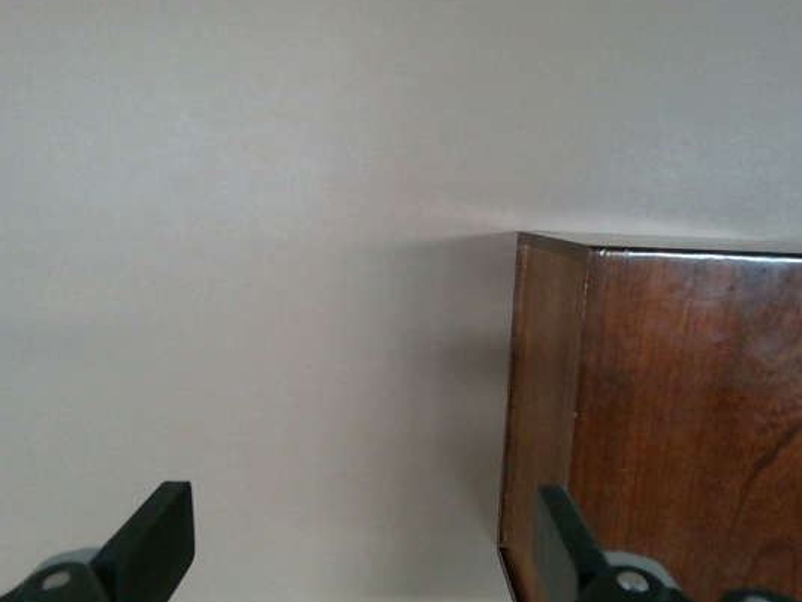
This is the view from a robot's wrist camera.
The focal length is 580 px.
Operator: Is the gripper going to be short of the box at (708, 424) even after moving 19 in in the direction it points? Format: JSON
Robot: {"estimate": false}
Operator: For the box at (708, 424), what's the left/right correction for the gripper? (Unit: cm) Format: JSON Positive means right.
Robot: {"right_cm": 22.0}
